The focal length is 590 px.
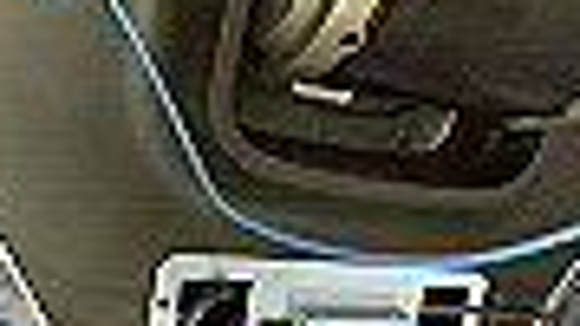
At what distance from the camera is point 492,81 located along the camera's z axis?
0.28 metres

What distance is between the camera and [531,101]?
0.962 feet

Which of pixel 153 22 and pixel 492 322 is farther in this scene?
pixel 492 322

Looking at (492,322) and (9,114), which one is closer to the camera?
(9,114)

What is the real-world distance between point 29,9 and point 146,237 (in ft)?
0.38

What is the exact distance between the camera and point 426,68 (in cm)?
26.1

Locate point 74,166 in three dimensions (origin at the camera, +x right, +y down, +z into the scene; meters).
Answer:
(-0.101, 0.002, 0.268)

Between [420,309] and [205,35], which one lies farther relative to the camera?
[420,309]

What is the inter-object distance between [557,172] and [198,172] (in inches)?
9.76

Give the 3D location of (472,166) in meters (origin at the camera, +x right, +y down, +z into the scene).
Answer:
(0.115, 0.003, 0.378)

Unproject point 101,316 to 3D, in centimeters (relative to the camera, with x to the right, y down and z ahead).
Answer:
(-9.6, 7.7, 28.2)

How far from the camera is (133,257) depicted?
287 millimetres

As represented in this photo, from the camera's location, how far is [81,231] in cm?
27.4

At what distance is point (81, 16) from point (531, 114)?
0.728 ft

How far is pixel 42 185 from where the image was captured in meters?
0.26

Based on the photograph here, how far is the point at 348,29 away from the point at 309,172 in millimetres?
79

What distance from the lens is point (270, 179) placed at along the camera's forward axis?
0.31m

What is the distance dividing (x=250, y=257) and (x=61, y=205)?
10.1 cm

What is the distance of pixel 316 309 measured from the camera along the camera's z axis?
0.32 metres

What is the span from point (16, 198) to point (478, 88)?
0.22 meters

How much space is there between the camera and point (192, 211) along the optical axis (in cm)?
29.6
